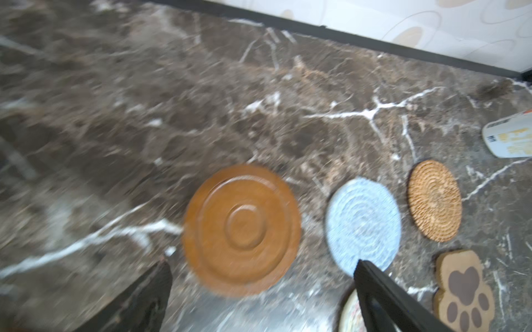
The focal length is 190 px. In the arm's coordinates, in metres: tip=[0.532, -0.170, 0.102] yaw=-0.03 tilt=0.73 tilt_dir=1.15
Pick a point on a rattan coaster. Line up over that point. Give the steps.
Rattan coaster: at (435, 198)
Going straight down, the gripper lands at: (235, 243)
Error right in the picture ≈ 0.282 m
Error up in the picture ≈ 0.038 m
Picture right, in the arm's axes = (cos(yaw), sin(yaw)) = (cos(-0.03), sin(-0.03)) = (1.000, -0.030)
Picture up, in the arm's axes = (-sin(yaw), cos(yaw)) = (0.030, 1.000)
Move = error right × picture right + error up × picture up = 0.282 × (1.000, -0.030) + 0.038 × (0.030, 1.000) = (0.283, 0.030) m
Target = tip + move = (0.532, -0.170) + (0.283, 0.030) = (0.815, -0.140) m
Distance to move = √(0.283² + 0.030²) = 0.285 m
Already lined up (within 0.02 m)? 0.285 ≥ 0.02, so no
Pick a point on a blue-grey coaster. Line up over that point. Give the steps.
Blue-grey coaster: at (363, 219)
Going straight down, the gripper lands at: (235, 243)
Error right in the picture ≈ 0.149 m
Error up in the picture ≈ 0.015 m
Picture right, in the arm's axes = (cos(yaw), sin(yaw)) = (cos(-0.03), sin(-0.03)) = (1.000, -0.030)
Picture up, in the arm's axes = (-sin(yaw), cos(yaw)) = (0.030, 1.000)
Move = error right × picture right + error up × picture up = 0.149 × (1.000, -0.030) + 0.015 × (0.030, 1.000) = (0.149, 0.011) m
Target = tip + move = (0.532, -0.170) + (0.149, 0.011) = (0.681, -0.159) m
Distance to move = √(0.149² + 0.011²) = 0.149 m
Already lined up (within 0.02 m)? 0.149 ≥ 0.02, so no
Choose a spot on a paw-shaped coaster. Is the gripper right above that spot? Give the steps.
Paw-shaped coaster: at (464, 302)
Going straight down, the gripper lands at: (235, 243)
Error right in the picture ≈ 0.312 m
Error up in the picture ≈ -0.091 m
Picture right, in the arm's axes = (cos(yaw), sin(yaw)) = (cos(-0.03), sin(-0.03)) = (1.000, -0.030)
Picture up, in the arm's axes = (-sin(yaw), cos(yaw)) = (0.030, 1.000)
Move = error right × picture right + error up × picture up = 0.312 × (1.000, -0.030) + (-0.091) × (0.030, 1.000) = (0.309, -0.100) m
Target = tip + move = (0.532, -0.170) + (0.309, -0.100) = (0.841, -0.270) m
Distance to move = √(0.309² + (-0.100)²) = 0.325 m
Lined up (within 0.02 m)? 0.325 ≥ 0.02, so no
